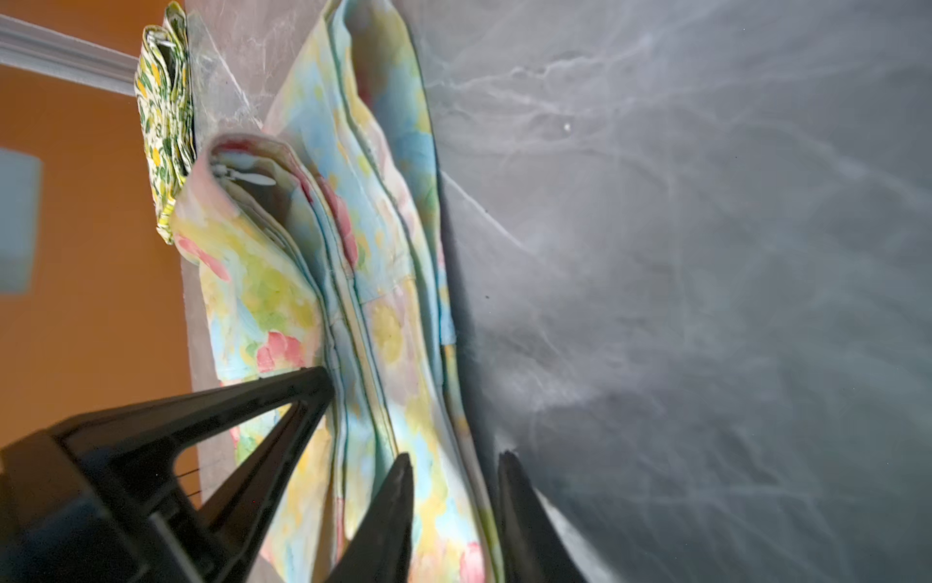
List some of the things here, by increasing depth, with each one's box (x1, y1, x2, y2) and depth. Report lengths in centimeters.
- lemon print cloth: [168, 0, 503, 583], 15.3 cm
- lemon print cloth: [134, 2, 195, 243], 40.5 cm

